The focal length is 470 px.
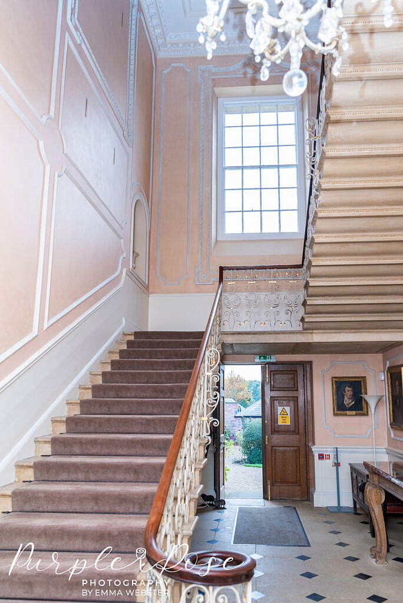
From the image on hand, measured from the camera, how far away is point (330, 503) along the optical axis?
8.06m

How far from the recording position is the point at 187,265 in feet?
29.4

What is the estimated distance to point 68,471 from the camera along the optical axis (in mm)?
3957

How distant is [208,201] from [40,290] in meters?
5.36

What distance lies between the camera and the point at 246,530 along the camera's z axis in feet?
22.0

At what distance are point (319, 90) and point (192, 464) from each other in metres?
3.66

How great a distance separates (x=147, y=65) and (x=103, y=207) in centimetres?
421

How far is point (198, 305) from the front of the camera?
8734mm

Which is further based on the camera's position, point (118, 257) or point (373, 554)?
point (118, 257)

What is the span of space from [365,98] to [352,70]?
10.6 inches

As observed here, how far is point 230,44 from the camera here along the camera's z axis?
9.72m

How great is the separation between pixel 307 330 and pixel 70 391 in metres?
3.54

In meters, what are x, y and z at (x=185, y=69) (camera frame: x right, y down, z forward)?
(-0.34, -4.81, 9.73)

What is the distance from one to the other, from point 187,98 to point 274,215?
301 cm

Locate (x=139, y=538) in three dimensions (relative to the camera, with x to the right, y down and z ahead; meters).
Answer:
(-0.42, 1.61, 3.19)

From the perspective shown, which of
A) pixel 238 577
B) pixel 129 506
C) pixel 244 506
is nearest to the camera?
pixel 238 577

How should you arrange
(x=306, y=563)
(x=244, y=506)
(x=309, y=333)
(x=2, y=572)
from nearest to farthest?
(x=2, y=572), (x=306, y=563), (x=309, y=333), (x=244, y=506)

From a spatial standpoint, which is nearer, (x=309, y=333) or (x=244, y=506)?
(x=309, y=333)

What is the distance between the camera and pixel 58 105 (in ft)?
15.8

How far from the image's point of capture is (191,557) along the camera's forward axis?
2.18m

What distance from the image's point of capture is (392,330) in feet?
22.1

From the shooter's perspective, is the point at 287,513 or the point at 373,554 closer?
the point at 373,554

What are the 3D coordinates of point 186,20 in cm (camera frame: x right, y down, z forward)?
(-30, -556, 929)
